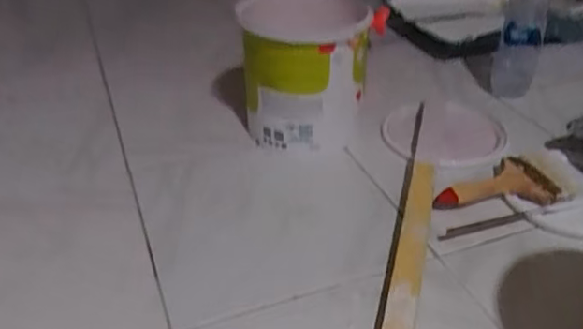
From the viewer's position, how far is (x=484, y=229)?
0.713 m

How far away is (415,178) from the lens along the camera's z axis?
0.750 metres

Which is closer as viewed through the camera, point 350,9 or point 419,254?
point 419,254

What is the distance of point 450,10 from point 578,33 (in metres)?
0.283

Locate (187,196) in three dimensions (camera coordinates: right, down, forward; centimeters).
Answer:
(-14.2, 4.3, 80.6)

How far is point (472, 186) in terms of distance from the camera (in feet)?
2.441

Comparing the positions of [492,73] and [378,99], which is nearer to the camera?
[378,99]

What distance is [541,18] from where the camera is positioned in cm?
100.4

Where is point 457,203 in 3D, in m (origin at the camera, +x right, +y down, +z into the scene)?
(0.212, 0.050, 0.750)

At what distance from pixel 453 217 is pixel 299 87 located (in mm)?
281

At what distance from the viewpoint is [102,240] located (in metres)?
0.735

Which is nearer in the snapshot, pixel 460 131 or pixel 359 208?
pixel 359 208

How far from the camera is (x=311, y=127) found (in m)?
0.850

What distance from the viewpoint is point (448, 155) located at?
0.895m

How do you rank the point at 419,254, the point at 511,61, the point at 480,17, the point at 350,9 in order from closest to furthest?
1. the point at 419,254
2. the point at 350,9
3. the point at 511,61
4. the point at 480,17

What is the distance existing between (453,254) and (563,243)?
0.139 meters

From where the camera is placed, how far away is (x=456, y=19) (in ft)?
4.387

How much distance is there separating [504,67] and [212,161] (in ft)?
1.932

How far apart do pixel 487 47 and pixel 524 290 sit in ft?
1.976

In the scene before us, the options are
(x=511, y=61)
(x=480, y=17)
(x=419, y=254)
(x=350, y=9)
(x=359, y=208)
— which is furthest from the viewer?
(x=480, y=17)

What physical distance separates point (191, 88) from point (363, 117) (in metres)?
0.409

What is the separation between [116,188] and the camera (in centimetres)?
77.2

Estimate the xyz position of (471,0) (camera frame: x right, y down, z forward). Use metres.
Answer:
(0.424, -0.387, 1.373)
